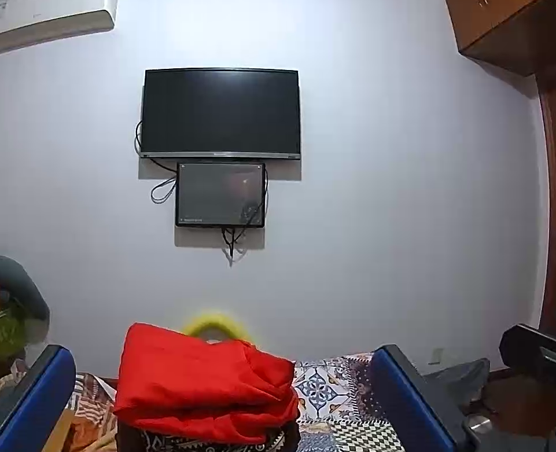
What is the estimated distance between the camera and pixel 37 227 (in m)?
1.461

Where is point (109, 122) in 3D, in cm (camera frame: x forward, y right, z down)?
(151.0, -78.9, -51.1)

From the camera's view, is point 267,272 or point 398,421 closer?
point 398,421

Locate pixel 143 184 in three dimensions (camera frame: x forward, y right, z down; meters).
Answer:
(1.548, -0.613, -0.199)

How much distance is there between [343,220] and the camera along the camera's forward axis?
1.695 meters

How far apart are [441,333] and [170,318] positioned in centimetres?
147.9

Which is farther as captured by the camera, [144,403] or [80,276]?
[80,276]

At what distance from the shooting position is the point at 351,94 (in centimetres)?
168.3

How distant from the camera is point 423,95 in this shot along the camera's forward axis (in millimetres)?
1748

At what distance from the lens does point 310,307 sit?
66.48 inches

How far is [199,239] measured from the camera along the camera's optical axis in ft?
5.235

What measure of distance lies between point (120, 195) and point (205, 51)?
820 millimetres

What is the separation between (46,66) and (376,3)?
1.853 meters

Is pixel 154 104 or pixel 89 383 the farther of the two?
pixel 154 104

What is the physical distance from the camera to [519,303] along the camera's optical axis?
1.905 metres

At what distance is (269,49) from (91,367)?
6.065ft

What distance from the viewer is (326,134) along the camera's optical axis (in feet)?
5.472
